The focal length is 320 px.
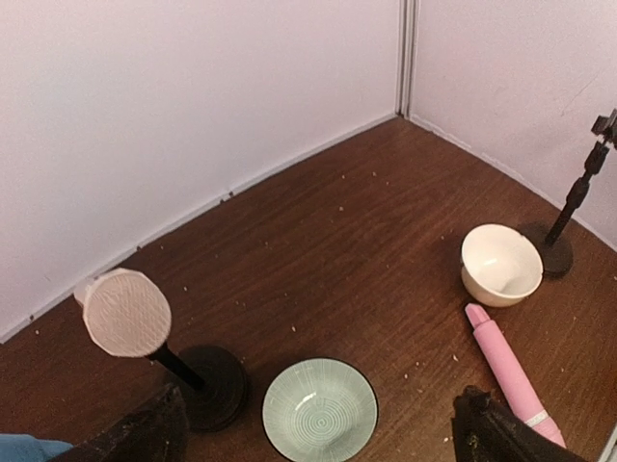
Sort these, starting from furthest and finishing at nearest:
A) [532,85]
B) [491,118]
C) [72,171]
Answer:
1. [491,118]
2. [532,85]
3. [72,171]

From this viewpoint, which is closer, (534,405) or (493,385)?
(534,405)

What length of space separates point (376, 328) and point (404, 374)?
70mm

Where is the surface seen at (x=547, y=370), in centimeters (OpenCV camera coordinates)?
(29.6, 16.6, 32.2)

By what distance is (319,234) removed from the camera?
1.659ft

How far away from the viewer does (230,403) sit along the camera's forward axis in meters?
0.326

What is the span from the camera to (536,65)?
0.452 meters

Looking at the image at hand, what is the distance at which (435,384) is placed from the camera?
337mm

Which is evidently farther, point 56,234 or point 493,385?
point 56,234

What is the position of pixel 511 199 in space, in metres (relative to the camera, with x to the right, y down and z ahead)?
(0.362, -0.076, 0.527)

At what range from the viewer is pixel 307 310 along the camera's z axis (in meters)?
0.419

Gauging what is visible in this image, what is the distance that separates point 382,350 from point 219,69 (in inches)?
18.98

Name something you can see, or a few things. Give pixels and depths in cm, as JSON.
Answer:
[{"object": "cream microphone", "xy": [125, 313], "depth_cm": 14.5}]

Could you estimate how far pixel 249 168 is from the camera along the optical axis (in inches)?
24.08

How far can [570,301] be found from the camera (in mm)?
378

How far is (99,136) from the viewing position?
15.60 inches

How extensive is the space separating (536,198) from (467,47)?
343 mm

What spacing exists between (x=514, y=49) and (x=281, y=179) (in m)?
0.530
